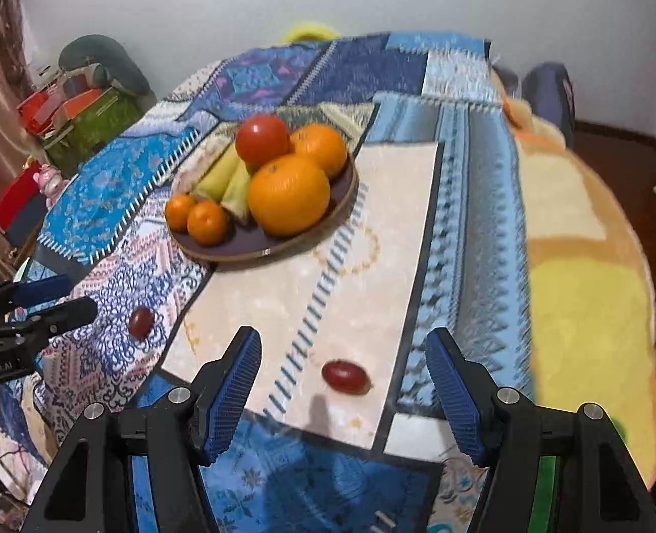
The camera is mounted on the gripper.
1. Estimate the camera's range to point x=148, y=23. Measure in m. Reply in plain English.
Along the camera's viewing axis, point x=148, y=23 is 0.979 m out.
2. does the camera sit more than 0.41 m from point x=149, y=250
No
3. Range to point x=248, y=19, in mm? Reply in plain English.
From where the picture was taken, point x=248, y=19 is about 1016 mm away.
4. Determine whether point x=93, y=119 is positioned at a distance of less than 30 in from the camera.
No
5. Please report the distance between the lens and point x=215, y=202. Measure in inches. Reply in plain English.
Point x=215, y=202 appears at a camera distance of 10.9 in.
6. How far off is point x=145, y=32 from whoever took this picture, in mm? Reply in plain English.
Measured from the camera, point x=145, y=32 is 1013 mm away.
